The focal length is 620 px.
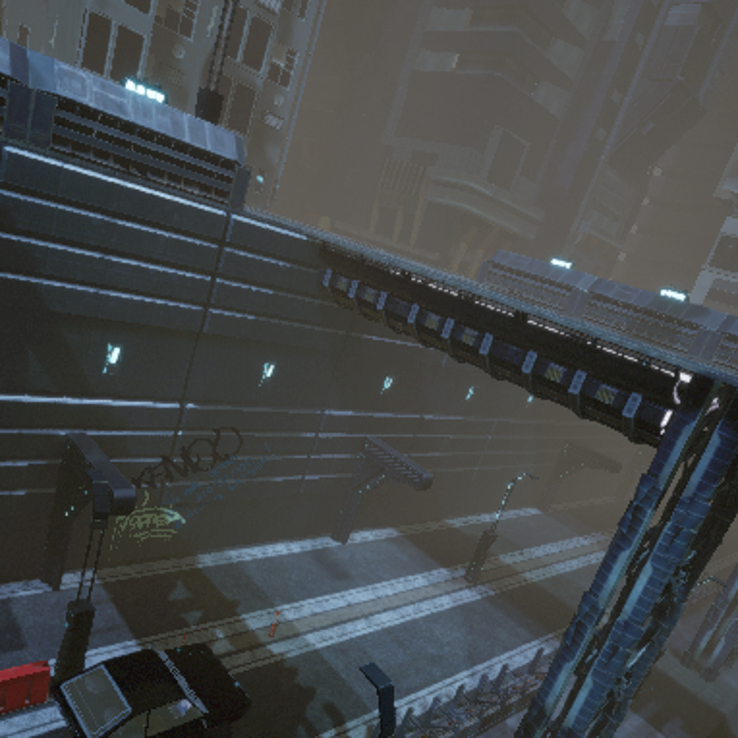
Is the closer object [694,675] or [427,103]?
[694,675]

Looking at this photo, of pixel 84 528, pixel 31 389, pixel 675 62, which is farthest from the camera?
pixel 675 62

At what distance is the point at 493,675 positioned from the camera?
20689 mm

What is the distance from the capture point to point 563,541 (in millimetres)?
35236

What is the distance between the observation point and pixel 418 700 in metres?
18.2

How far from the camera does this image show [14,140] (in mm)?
14476

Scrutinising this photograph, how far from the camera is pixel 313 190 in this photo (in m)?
52.7

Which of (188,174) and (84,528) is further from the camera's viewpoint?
(84,528)

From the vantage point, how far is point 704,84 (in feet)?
169

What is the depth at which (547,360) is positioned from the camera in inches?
593

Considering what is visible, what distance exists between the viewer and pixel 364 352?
2397 cm

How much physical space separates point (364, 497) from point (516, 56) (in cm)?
3431

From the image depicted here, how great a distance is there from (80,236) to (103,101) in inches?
131

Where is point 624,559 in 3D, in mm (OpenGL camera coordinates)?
(5490, -4147, -13188)

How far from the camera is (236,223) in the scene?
60.7ft

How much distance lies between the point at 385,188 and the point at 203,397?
34.2 metres

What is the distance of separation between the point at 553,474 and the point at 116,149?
31528mm

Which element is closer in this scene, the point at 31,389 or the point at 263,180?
the point at 31,389

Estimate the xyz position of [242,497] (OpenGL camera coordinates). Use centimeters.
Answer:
(-473, -483, -2237)

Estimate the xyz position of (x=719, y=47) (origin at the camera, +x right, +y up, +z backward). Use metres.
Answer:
(26.64, 24.21, -51.16)

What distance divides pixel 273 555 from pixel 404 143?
3679 cm

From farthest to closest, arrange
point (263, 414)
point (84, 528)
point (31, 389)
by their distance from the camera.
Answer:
point (263, 414), point (84, 528), point (31, 389)

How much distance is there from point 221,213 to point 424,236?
31.7 metres
